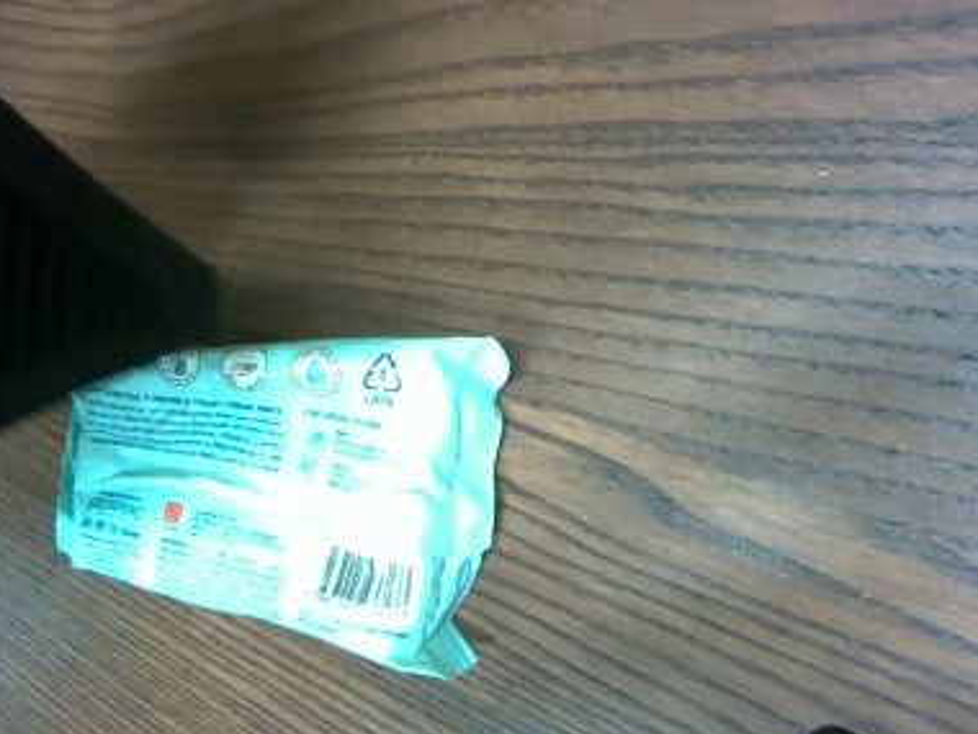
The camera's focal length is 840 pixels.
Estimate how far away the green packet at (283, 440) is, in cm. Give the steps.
Actual span ≈ 7.2 cm
Edges: (265, 620), (293, 343)
Span in the image = √((293 − 265)² + (620 − 343)²) = 278 px
Distance = focal length × actual span ÷ span in the image = 840 × 7.2 ÷ 278 = 21.8 cm
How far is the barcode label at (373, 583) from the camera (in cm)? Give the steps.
Actual span ≈ 2.2 cm
Edges: (323, 573), (409, 591)
Span in the image = √((409 − 323)² + (591 − 573)²) = 88 px
Distance = focal length × actual span ÷ span in the image = 840 × 2.2 ÷ 88 = 21.0 cm
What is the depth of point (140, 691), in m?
0.258
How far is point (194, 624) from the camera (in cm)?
24.8
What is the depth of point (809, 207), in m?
0.170
